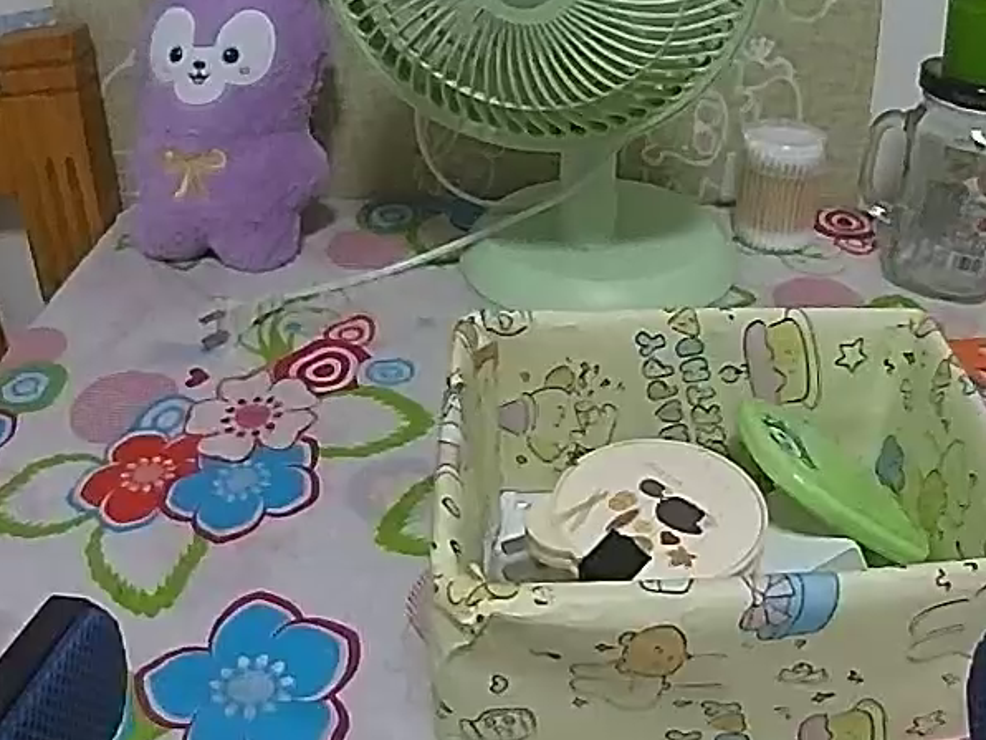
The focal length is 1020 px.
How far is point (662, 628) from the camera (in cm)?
27.2
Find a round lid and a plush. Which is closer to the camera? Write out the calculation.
Round lid: at (690, 507), depth ≈ 34.0 cm
Plush: at (230, 164), depth ≈ 61.2 cm
Compare the depths: 34.0 < 61.2
Closer to the camera: round lid
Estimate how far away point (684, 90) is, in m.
0.50
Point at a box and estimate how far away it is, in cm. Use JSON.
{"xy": [809, 664], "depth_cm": 28.7}
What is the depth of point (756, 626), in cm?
27.5
